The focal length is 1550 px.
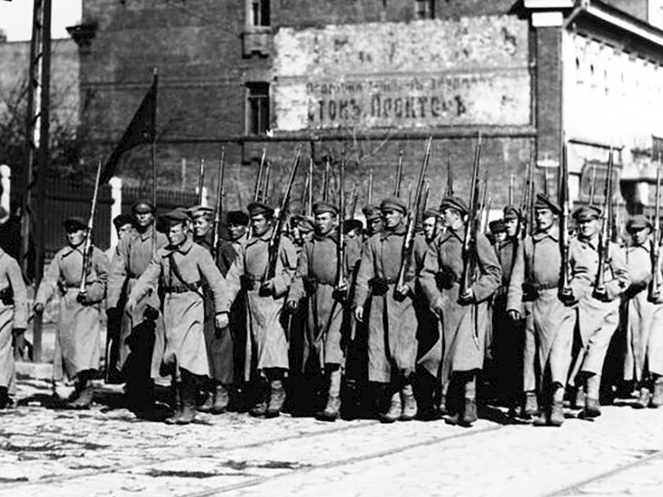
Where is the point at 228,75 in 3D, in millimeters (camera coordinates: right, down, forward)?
(-2892, -4842, 43430)

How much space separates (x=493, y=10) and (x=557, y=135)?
12.2 feet

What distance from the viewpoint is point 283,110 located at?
1676 inches

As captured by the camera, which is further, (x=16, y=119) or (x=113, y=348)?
(x=16, y=119)

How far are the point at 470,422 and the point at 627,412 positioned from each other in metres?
2.38

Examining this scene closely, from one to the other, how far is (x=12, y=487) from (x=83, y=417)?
439 centimetres

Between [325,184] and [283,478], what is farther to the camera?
[325,184]

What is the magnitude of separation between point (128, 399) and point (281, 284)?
184cm

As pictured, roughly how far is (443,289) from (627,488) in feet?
14.6

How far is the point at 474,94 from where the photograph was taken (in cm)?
4072

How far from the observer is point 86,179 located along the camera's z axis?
1480 inches

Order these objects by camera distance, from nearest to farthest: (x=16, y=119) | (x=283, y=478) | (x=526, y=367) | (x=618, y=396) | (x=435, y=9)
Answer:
(x=283, y=478) → (x=526, y=367) → (x=618, y=396) → (x=16, y=119) → (x=435, y=9)

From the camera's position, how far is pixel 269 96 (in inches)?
1692

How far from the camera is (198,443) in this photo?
1171 cm

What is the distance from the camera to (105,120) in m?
45.0

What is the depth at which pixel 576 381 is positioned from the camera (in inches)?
572

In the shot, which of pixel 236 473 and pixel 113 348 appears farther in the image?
pixel 113 348

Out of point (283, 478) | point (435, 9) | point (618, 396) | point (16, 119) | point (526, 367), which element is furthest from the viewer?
point (435, 9)

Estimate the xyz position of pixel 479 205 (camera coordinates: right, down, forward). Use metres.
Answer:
(1.40, -0.41, 14.80)

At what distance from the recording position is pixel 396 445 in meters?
11.8

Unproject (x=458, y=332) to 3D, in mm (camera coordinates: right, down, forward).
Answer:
(1102, 730, 13512)

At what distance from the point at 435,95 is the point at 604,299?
26.9 m

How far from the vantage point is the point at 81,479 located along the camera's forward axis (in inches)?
376
